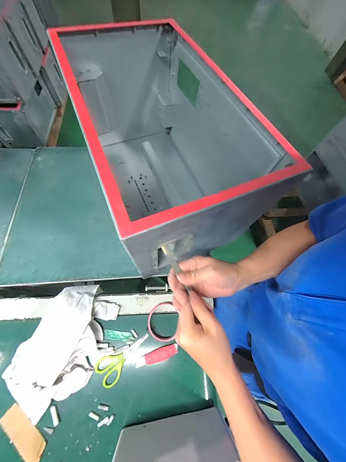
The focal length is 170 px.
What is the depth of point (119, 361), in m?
0.40
